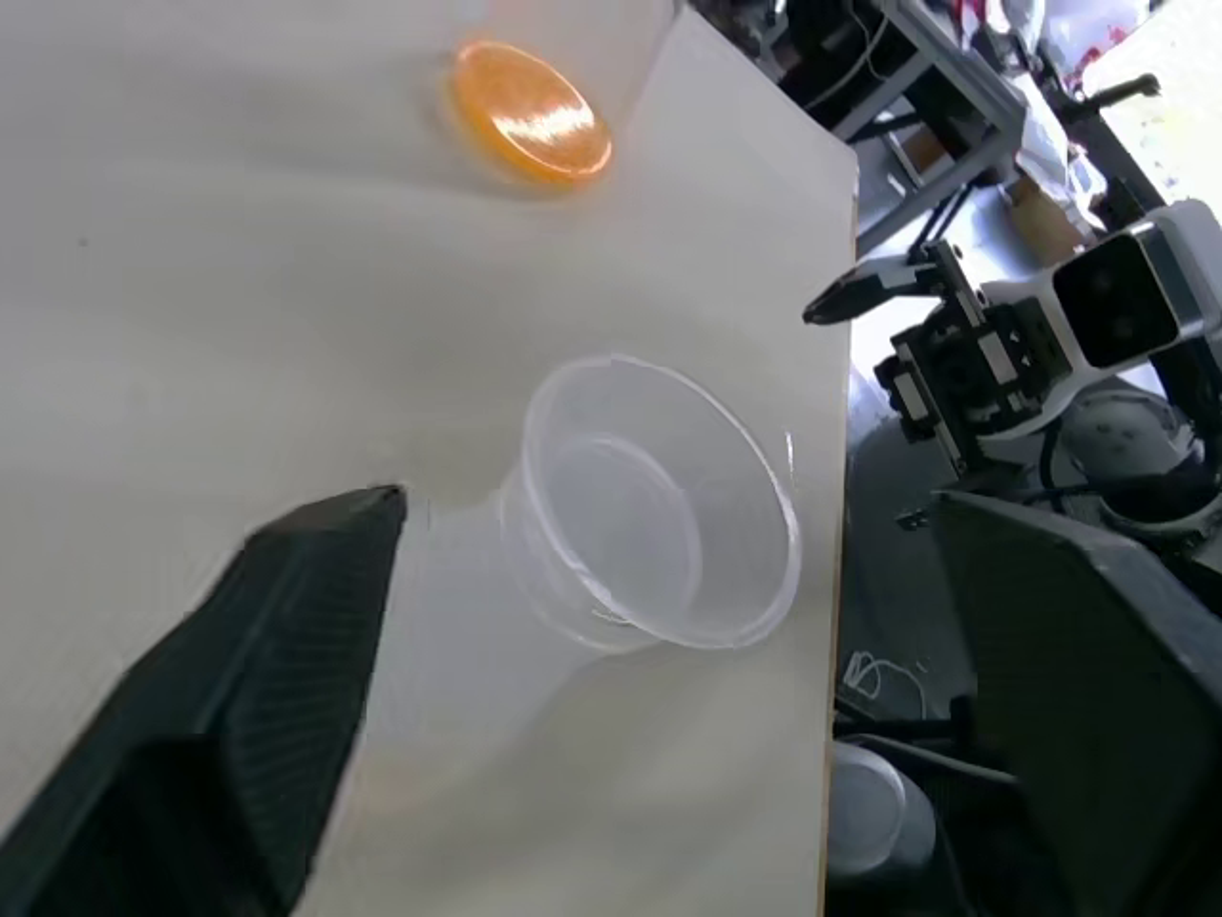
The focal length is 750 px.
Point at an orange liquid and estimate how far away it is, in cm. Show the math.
Location: (524, 113)
Opposite edges: (458, 53), (592, 174)
Size in pixels = √((592 - 458)² + (174 - 53)²) = 181 px
Physical size ≈ 9.7 cm
Distance from the camera = focal length × physical size / size in pixels = 750 × 9.7 / 181 = 40.2 cm
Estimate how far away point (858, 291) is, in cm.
26.4
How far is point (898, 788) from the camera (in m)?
0.450
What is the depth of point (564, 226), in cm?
40.3
